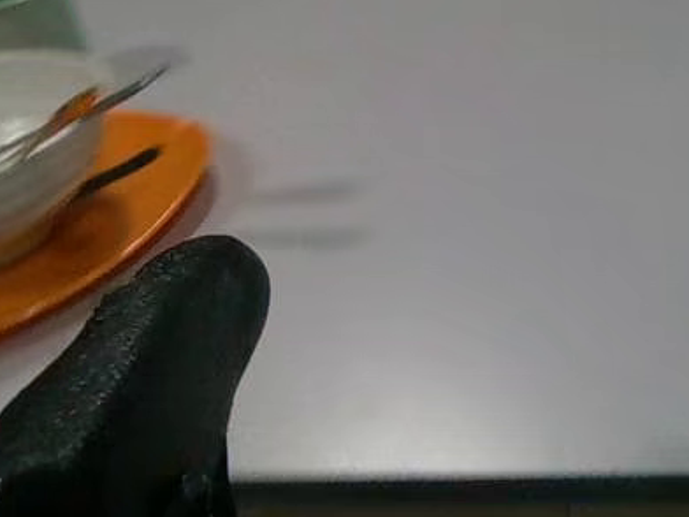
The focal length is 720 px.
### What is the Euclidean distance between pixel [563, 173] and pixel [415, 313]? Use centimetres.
11.9 centimetres

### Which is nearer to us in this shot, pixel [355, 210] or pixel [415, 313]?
pixel [415, 313]

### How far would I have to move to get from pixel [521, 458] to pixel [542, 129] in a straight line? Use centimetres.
21.1 centimetres

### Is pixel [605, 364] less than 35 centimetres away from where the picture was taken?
yes

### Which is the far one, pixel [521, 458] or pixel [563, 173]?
pixel [563, 173]

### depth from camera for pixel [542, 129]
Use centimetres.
37.8 centimetres

